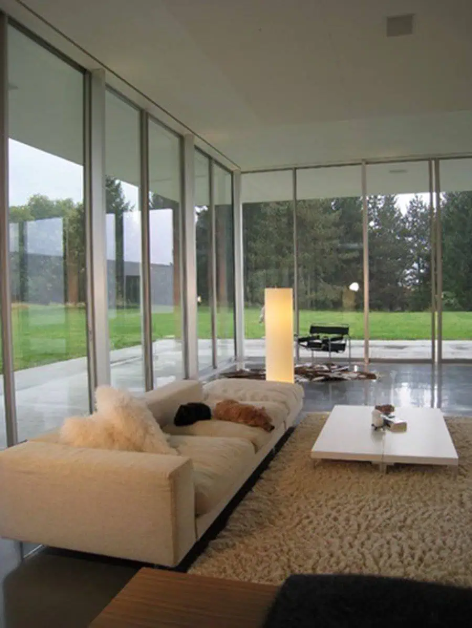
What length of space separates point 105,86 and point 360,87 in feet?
9.10

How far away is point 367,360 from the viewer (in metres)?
10.3

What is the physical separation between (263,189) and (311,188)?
95cm

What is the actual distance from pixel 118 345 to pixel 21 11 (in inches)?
132

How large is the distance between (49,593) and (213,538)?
2.93 ft

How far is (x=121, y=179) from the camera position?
646 cm

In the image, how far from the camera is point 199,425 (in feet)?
13.0

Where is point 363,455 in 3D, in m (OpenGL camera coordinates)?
(0.87, -0.96, -3.82)

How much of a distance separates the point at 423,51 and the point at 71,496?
16.0 ft

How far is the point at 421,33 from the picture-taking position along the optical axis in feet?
15.8

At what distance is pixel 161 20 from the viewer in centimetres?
456

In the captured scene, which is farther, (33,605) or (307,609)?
(33,605)

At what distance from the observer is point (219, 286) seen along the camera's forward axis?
1018 centimetres

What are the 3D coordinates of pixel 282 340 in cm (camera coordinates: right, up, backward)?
(50, -28, -605)

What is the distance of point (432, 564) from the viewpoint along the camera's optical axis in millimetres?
2656

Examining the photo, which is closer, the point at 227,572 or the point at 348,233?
the point at 227,572

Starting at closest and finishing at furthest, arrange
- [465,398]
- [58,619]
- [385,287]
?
[58,619] → [465,398] → [385,287]

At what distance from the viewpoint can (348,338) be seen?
1041cm

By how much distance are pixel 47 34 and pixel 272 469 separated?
4084 millimetres

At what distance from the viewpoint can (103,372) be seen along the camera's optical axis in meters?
5.81

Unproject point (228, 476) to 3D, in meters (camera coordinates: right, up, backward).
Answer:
(-0.04, -0.90, -3.11)

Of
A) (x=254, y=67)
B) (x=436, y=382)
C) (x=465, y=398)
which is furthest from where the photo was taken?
(x=436, y=382)

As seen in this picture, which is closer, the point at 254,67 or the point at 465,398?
the point at 254,67
